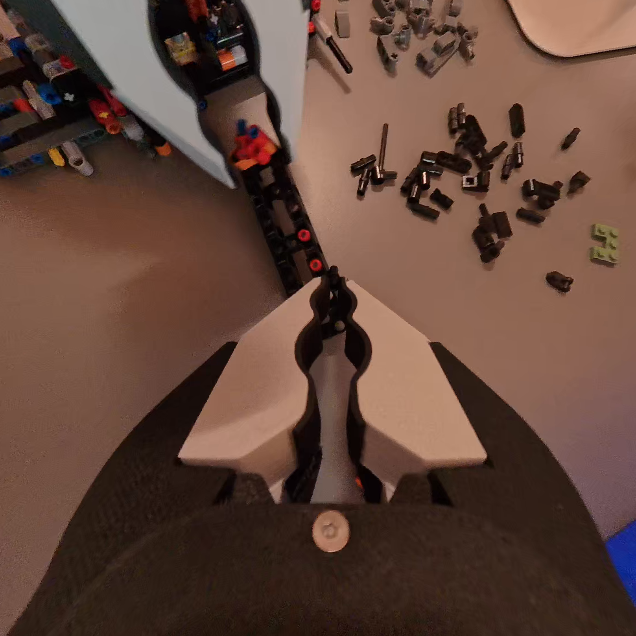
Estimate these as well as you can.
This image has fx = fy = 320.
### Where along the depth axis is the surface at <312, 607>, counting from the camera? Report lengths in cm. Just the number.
4.3

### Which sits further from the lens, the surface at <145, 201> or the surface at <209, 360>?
surface at <145, 201>

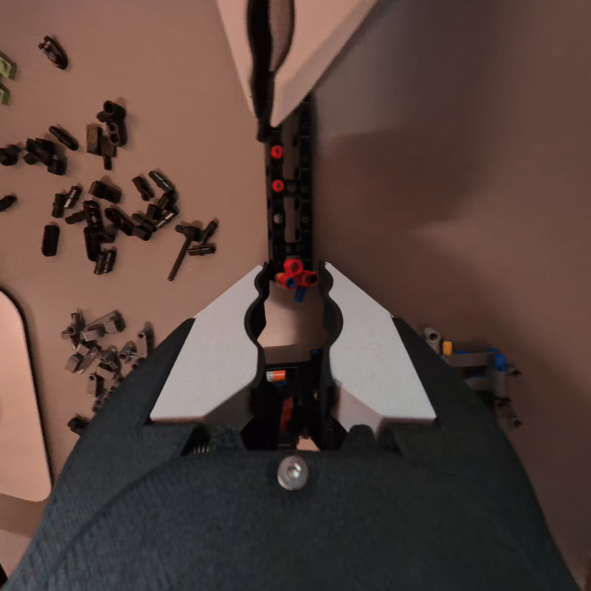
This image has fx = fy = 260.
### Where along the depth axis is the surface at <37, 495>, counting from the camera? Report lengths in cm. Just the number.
25.8

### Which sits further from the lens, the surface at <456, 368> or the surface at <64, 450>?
surface at <64, 450>

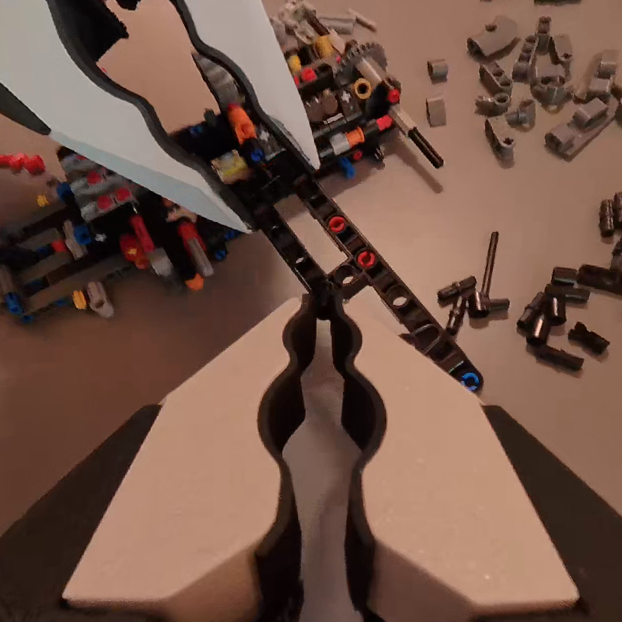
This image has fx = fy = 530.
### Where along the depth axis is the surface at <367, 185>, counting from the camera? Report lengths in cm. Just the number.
25.4

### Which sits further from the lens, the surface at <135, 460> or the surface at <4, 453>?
surface at <4, 453>

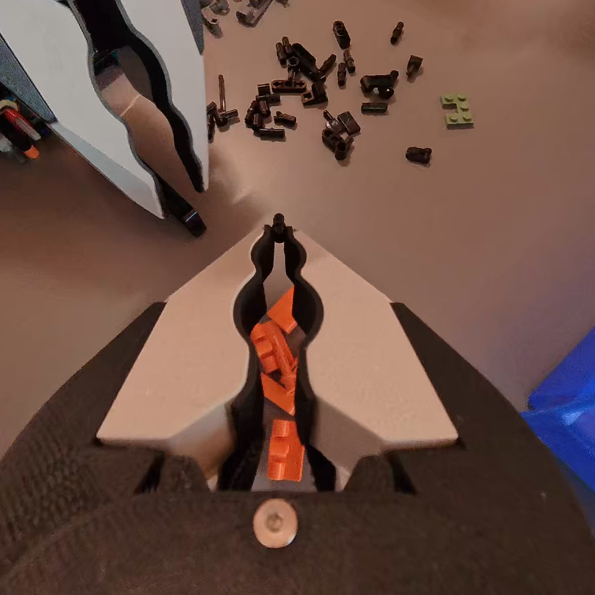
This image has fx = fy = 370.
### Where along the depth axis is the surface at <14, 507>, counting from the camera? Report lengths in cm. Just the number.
5.5

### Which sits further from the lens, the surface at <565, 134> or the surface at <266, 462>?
surface at <565, 134>

